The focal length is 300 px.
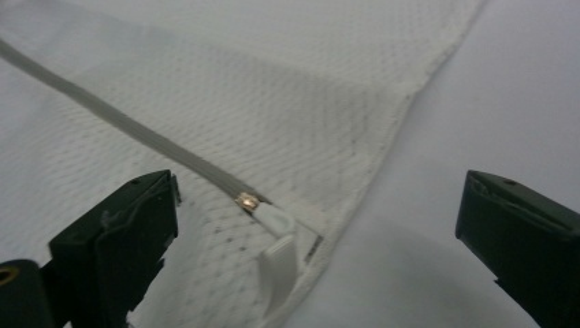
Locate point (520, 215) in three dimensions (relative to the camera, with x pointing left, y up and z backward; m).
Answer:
(-0.053, -0.012, -0.068)

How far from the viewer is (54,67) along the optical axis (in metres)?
0.222

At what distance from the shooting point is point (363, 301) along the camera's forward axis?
0.111 m

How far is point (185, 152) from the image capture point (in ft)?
0.521

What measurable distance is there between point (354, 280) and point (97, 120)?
175 mm

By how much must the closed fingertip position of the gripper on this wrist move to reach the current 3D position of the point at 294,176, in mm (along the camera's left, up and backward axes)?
(6, 0, -28)

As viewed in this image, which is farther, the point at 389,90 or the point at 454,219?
the point at 389,90

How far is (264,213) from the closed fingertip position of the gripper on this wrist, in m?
0.023

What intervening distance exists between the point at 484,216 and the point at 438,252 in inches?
1.70

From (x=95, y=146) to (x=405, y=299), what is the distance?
6.97 inches

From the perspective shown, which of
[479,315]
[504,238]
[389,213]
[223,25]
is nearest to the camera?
[504,238]

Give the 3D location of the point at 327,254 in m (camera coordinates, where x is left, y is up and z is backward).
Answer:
(-0.015, -0.037, -0.120)

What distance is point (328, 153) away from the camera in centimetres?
14.4

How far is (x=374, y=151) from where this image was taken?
0.141 m

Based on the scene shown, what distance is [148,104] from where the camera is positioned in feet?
0.604

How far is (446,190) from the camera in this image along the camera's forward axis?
127 mm

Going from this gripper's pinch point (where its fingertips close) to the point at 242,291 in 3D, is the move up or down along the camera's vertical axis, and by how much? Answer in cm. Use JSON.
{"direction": "down", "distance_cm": 3.6}

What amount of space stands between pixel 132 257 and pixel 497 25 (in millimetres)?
214

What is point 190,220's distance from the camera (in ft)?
0.403

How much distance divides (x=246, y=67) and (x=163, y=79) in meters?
0.056

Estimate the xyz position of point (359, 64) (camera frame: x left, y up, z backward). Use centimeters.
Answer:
(-4.0, 5.7, -17.1)

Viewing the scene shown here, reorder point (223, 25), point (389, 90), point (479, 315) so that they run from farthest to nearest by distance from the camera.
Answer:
1. point (223, 25)
2. point (389, 90)
3. point (479, 315)

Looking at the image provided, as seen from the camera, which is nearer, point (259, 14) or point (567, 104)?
point (567, 104)

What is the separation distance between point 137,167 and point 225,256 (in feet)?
0.271

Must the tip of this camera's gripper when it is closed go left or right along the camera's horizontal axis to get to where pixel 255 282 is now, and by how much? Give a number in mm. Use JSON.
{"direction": "left", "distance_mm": 20}

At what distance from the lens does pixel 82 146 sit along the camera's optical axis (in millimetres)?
171

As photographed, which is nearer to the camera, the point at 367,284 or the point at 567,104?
the point at 367,284
